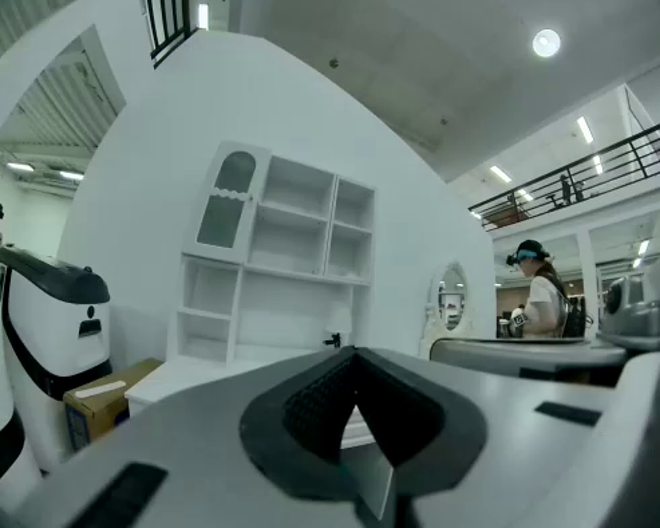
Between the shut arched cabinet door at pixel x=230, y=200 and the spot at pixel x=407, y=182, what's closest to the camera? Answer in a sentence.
For the shut arched cabinet door at pixel x=230, y=200 versus the spot at pixel x=407, y=182, closer to the camera is the shut arched cabinet door at pixel x=230, y=200.
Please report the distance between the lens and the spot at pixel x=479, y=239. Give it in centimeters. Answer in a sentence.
Relative to the camera, the spot at pixel x=479, y=239 sits at a depth of 194 centimeters.
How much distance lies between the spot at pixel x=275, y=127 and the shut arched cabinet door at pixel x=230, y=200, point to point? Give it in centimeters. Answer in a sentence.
From the spot at pixel x=275, y=127 to the shut arched cabinet door at pixel x=230, y=200 it is 81 centimeters.
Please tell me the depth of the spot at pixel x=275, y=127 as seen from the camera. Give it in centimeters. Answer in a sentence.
Along the camera's viewing axis, the spot at pixel x=275, y=127 is 132 centimeters out.
